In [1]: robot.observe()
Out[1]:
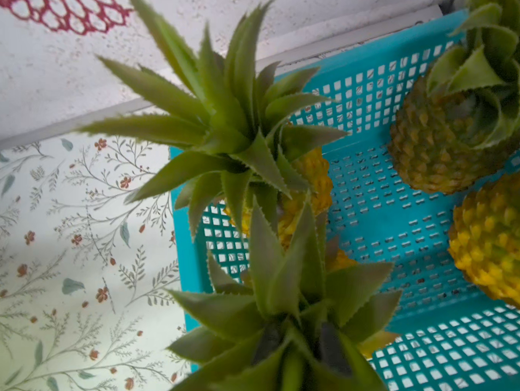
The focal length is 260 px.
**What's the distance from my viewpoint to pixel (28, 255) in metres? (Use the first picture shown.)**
approx. 0.396 m

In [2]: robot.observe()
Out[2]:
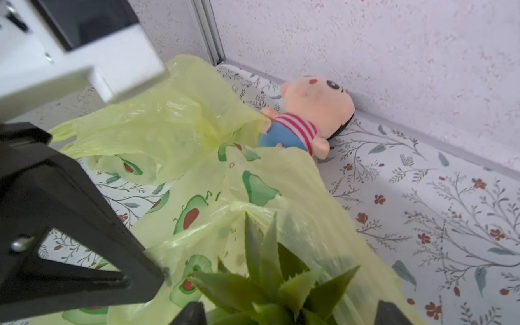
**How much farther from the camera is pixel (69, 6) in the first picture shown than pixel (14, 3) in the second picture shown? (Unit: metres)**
0.212 m

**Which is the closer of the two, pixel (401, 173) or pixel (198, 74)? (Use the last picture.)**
pixel (401, 173)

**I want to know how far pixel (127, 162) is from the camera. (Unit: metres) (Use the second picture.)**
approx. 0.434 m

